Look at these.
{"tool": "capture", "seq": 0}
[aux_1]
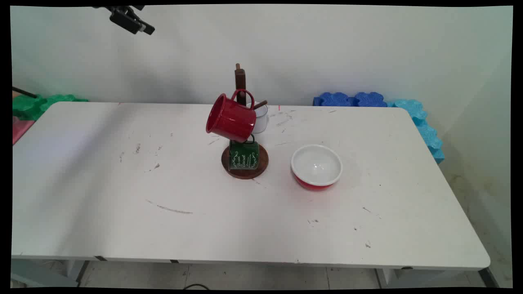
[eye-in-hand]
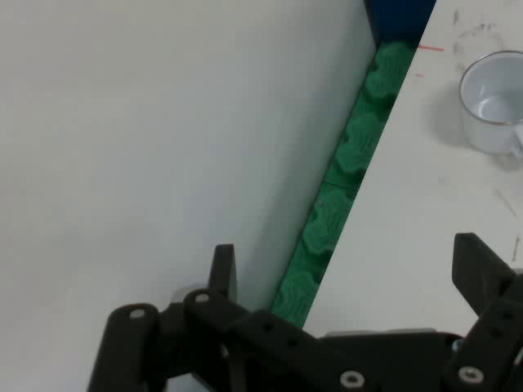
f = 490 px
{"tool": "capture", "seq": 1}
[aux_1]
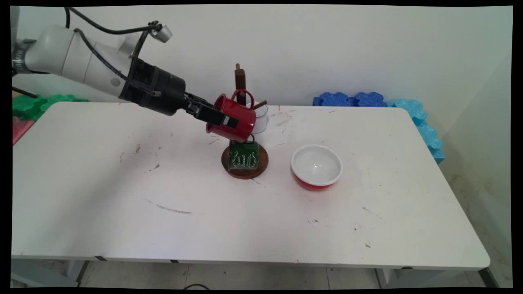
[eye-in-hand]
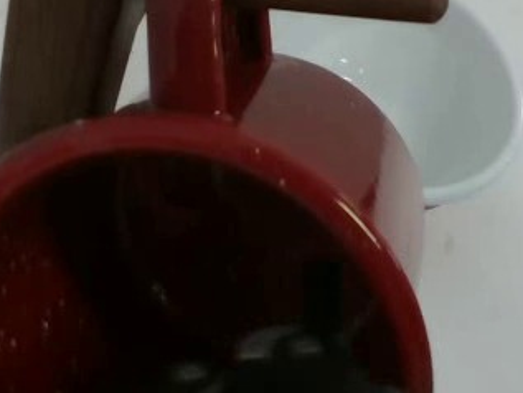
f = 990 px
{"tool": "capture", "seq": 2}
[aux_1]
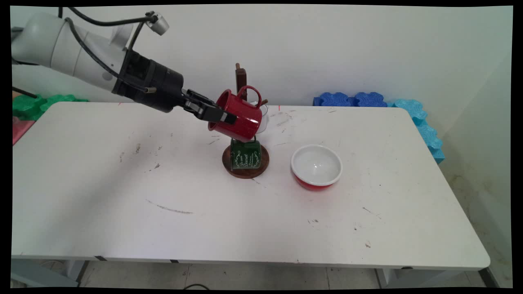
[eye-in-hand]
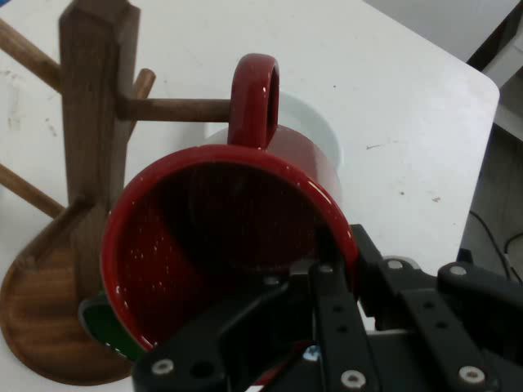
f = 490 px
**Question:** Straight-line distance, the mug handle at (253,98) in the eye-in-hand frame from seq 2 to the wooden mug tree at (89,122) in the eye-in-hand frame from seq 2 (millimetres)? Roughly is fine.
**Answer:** 74 mm

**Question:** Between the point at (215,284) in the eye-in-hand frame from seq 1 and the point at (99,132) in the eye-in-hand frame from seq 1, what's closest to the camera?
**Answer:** the point at (99,132) in the eye-in-hand frame from seq 1

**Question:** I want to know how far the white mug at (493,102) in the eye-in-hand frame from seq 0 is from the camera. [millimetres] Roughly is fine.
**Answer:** 570 mm

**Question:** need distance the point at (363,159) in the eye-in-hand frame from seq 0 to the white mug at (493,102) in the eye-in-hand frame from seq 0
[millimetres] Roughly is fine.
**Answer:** 278 mm

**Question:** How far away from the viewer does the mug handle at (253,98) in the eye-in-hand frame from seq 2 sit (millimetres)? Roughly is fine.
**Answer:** 175 mm

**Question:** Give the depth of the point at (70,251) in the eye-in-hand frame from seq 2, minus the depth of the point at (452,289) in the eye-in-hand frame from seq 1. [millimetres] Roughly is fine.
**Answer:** -86 mm

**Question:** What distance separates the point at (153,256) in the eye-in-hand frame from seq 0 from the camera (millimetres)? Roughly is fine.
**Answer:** 523 mm

